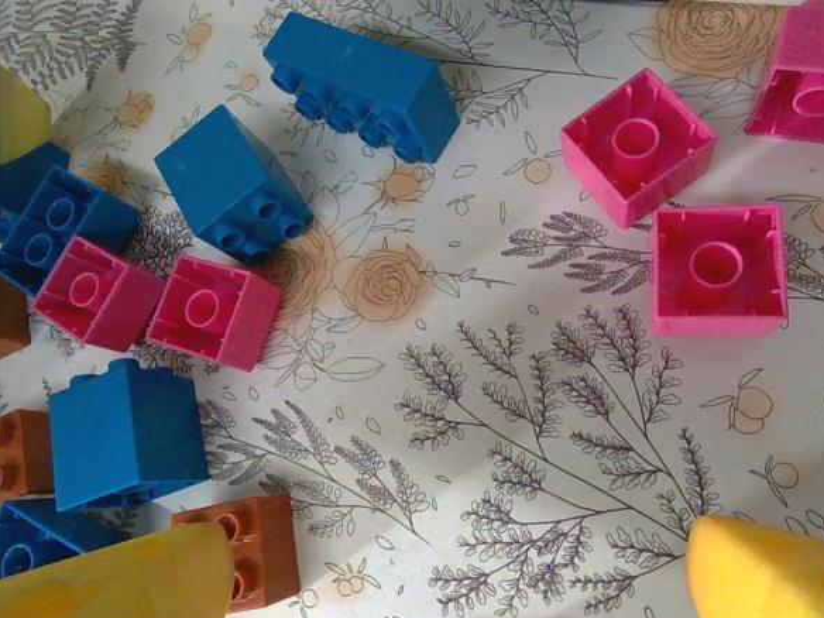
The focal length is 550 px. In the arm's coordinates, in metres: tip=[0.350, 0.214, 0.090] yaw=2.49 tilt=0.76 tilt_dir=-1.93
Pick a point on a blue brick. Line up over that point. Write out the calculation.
Blue brick: at (371, 88)
Going straight down, the gripper lands at: (523, 525)
Gap right in the picture ≈ -0.037 m
Gap up in the picture ≈ 0.134 m
Picture right, in the arm's axes = (cos(yaw), sin(yaw)) = (cos(2.49), sin(2.49)) = (-0.795, 0.606)
Picture up, in the arm's axes = (-sin(yaw), cos(yaw)) = (-0.606, -0.795)
Move = gap right · picture right + gap up · picture up = -0.037 · (-0.795, 0.606) + 0.134 · (-0.606, -0.795) = (-0.052, -0.129) m
Target = tip + move = (0.350, 0.214) + (-0.052, -0.129) = (0.298, 0.085) m
Distance to move = √((-0.052)² + (-0.129)²) = 0.139 m
Lined up already (within 0.02 m)? 0.139 ≥ 0.02, so no
